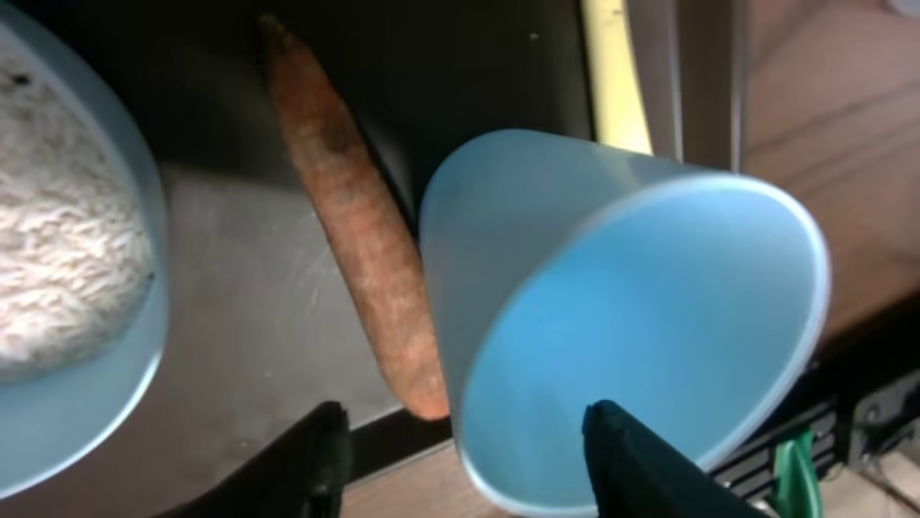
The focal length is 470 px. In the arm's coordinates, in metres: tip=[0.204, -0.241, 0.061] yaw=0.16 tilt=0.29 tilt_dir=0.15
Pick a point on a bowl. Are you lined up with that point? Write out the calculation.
Bowl: pixel (65, 409)
Where the gripper would land: (458, 425)
Error right in the picture ≈ -0.087 m
Error up in the picture ≈ -0.011 m, ignoring height (the point only appears above the landing spot because of the viewpoint)
Picture right, in the arm's axes = (cos(yaw), sin(yaw)) = (cos(0.16), sin(0.16)) = (0.987, 0.159)
Picture up, in the arm's axes = (-sin(yaw), cos(yaw)) = (-0.159, 0.987)
Move = error right · picture right + error up · picture up = -0.087 · (0.987, 0.159) + (-0.011) · (-0.159, 0.987) = (-0.084, -0.025) m
New position = tip + move = (0.204, -0.241) + (-0.084, -0.025) = (0.120, -0.266) m
Distance to move = √((-0.084)² + (-0.025)²) = 0.088 m
Lined up (within 0.02 m)? 0.088 ≥ 0.02, so no
